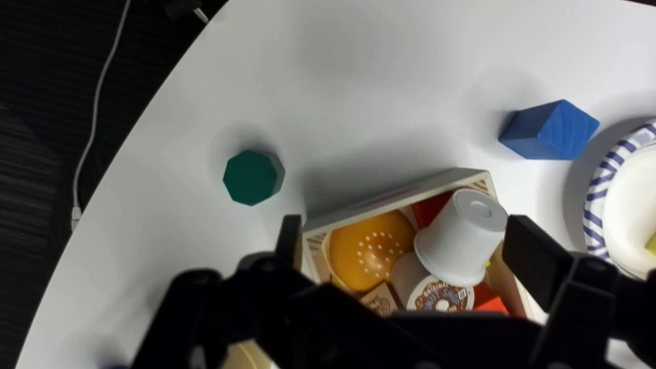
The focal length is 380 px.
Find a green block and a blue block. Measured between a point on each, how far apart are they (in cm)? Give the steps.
Green block: pixel (253, 176), depth: about 25.7 cm
Blue block: pixel (550, 129), depth: about 24.2 cm
Gap in the image plane: about 19.6 cm
Depth gap = 25.7 - 24.2 = 1.5 cm
Straight-line distance = sqrt(gap in the image plane^2 + depth gap^2) = sqrt(19.6^2 + 1.5^2) = 19.7 cm
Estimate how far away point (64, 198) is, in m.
1.058
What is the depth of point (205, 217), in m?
0.307
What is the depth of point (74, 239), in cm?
30.6
